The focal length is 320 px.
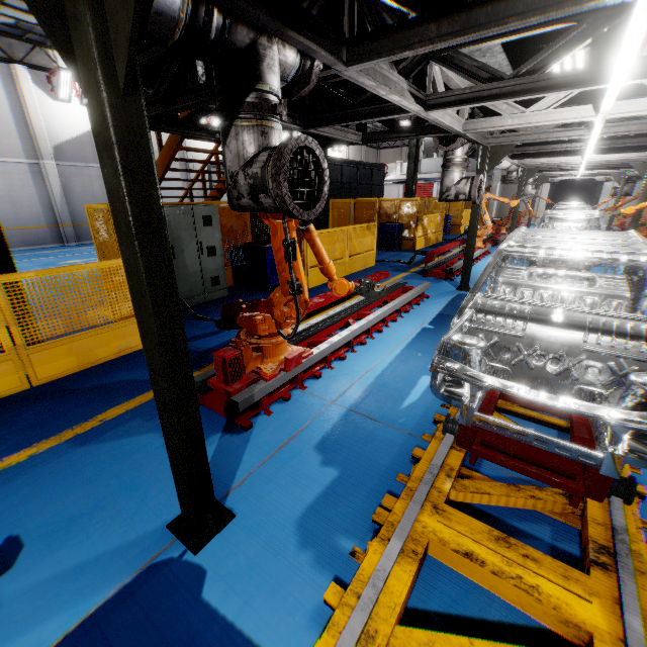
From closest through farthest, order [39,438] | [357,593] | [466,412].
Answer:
[357,593] < [466,412] < [39,438]

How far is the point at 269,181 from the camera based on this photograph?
238 cm

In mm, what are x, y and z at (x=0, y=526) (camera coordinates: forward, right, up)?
(2498, -2494, -1565)

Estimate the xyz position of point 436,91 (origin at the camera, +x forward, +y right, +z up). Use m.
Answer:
(4.61, 1.61, 3.31)

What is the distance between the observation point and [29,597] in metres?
2.05

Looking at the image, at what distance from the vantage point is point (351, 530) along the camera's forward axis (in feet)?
8.02

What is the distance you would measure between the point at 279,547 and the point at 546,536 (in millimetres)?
1964

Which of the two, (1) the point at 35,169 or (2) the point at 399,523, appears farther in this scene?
(1) the point at 35,169

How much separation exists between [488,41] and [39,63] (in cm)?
2120

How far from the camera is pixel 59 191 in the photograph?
16609 mm

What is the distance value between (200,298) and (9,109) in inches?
640

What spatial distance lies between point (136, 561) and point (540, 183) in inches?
972

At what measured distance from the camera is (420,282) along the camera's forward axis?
30.9 ft

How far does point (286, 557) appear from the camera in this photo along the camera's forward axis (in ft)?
7.43

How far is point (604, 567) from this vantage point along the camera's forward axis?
1981 millimetres

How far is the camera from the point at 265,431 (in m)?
3.49

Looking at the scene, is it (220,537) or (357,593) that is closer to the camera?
(357,593)

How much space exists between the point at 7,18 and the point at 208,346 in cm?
1844

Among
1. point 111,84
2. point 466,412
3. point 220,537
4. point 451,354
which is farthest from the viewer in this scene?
point 451,354

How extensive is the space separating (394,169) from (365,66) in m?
30.6

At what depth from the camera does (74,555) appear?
2.29 m

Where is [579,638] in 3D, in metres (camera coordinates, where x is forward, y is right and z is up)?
(1.75, 1.38, -1.70)
